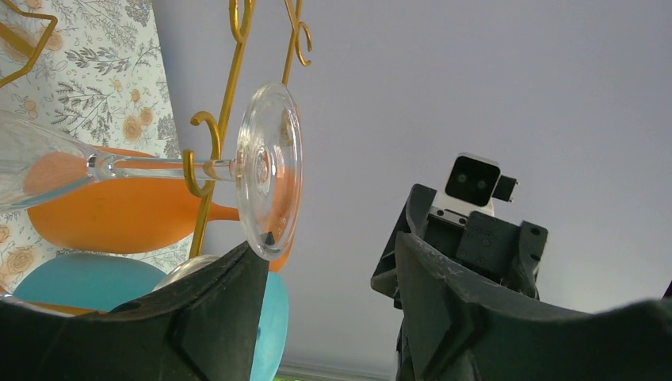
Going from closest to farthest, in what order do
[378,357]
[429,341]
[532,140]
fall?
[429,341], [532,140], [378,357]

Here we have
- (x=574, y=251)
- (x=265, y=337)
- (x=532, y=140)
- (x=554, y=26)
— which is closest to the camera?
(x=265, y=337)

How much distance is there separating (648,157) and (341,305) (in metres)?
0.646

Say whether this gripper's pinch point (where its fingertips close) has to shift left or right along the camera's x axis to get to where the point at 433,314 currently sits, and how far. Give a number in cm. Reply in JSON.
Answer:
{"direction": "right", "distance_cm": 2.8}

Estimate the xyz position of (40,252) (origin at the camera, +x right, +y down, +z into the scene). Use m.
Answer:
(-0.360, 0.071, 0.407)

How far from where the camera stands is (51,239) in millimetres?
225

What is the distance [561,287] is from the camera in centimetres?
67.6

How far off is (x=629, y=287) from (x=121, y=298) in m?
0.832

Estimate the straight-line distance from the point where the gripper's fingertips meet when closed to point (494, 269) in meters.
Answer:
0.150

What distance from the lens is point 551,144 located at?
571 mm

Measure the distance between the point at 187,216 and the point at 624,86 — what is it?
2.110ft

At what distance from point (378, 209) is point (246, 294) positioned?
1.916 feet

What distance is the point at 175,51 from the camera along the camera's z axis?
0.621 metres

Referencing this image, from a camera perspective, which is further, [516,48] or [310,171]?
[310,171]

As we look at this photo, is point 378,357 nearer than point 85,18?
No

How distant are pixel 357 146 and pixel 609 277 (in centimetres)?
54.7

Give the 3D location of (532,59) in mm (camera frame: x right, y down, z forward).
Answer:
(304, -210, 528)

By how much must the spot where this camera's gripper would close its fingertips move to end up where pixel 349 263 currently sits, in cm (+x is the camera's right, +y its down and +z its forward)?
(2.7, 13.2, 59.9)

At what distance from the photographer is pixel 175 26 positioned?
604 millimetres

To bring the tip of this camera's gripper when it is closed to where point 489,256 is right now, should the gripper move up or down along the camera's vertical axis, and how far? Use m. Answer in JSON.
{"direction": "down", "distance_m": 0.027}

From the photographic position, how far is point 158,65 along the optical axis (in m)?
0.591

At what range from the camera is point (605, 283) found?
655 mm

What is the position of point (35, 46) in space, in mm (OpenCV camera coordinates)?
(-348, -170, 389)

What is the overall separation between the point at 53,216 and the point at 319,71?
46.9cm

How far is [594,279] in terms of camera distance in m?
0.655

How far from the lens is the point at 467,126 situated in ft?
1.925
